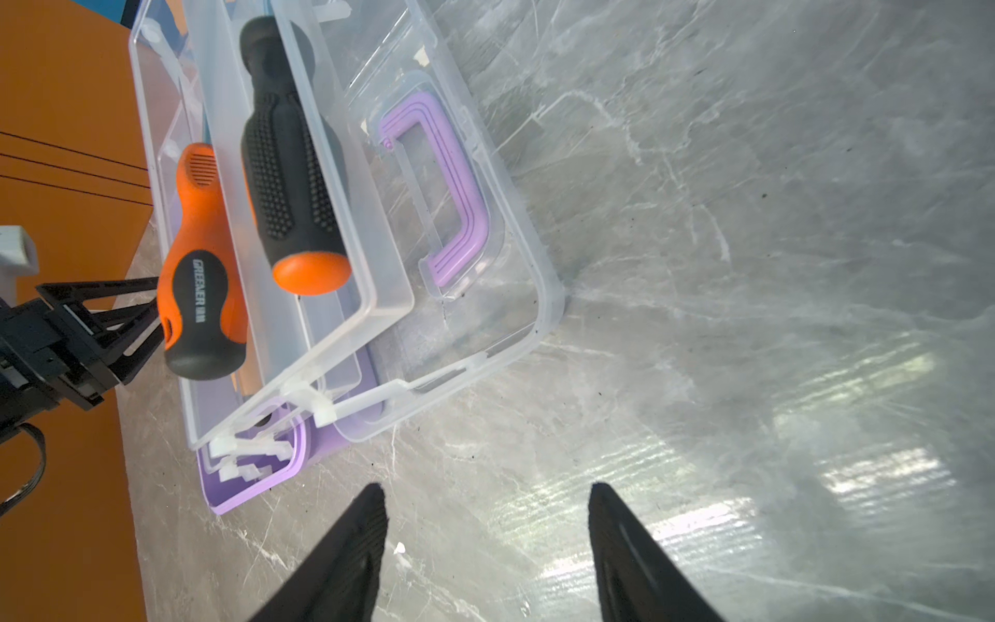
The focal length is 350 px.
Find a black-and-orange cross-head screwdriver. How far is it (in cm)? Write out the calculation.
Pixel: (202, 301)
Endpoints: (181, 155), (212, 379)
Apparent span = √((212 - 181)² + (379 - 155)²) = 226 px
True span ≈ 9.8 cm
Distance = focal length · true span / apparent span = 350 · 9.8 / 226 = 15.2 cm
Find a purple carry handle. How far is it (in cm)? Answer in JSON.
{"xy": [420, 109], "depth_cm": 25.8}
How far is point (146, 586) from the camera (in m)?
0.558
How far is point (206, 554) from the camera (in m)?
0.442
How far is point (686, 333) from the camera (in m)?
0.165
